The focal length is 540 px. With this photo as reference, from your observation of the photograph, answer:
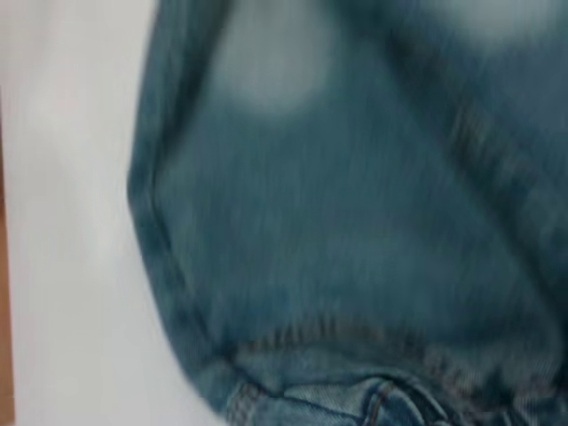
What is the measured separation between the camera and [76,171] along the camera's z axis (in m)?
0.36

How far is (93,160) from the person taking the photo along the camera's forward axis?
35.6 cm

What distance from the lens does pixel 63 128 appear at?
36.9 centimetres

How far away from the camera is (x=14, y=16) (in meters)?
0.40

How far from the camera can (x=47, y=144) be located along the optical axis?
371 millimetres
